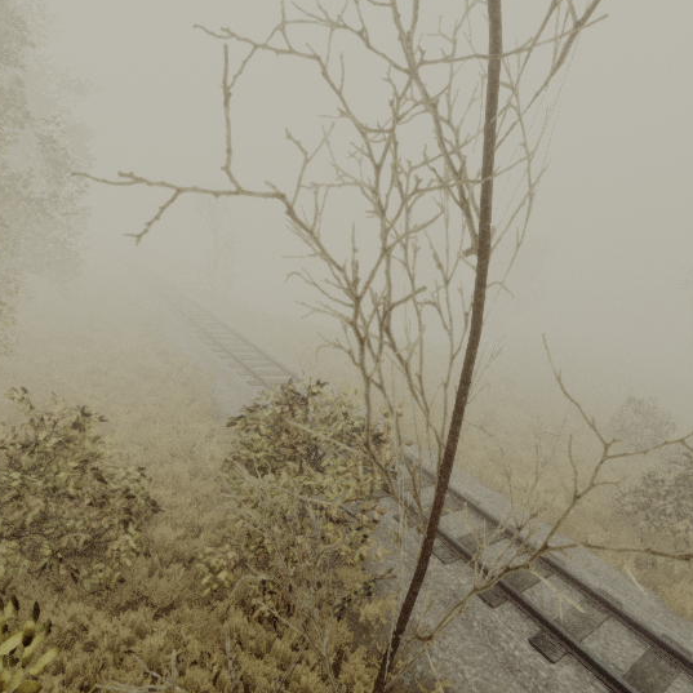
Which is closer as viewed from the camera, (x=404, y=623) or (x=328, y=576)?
(x=404, y=623)

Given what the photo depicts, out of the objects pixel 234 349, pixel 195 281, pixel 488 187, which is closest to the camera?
pixel 488 187

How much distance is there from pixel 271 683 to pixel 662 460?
1671 cm

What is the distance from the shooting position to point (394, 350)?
3.55 m

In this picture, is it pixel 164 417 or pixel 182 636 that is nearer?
pixel 182 636

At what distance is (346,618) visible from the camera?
22.4 feet

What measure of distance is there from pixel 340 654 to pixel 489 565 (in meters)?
3.31

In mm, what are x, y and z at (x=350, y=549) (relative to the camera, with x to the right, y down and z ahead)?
(52, 3059, 6282)

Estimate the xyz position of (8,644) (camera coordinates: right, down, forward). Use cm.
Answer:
(-198, 174, 238)

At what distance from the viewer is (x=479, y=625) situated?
6693mm

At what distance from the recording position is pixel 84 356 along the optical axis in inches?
601

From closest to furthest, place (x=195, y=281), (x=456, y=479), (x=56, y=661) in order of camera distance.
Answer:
(x=56, y=661) → (x=456, y=479) → (x=195, y=281)

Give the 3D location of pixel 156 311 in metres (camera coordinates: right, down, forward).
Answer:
(-10.95, -2.02, 23.45)

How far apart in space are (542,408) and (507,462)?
21.9ft

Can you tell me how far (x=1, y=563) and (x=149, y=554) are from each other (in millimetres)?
2340

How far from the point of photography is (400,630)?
3.91 meters

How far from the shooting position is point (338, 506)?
6532mm

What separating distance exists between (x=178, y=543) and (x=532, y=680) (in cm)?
594

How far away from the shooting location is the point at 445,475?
3.54 m

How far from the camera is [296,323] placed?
29.6 metres

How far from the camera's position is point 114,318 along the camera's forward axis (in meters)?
20.7

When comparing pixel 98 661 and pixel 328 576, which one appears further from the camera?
pixel 328 576
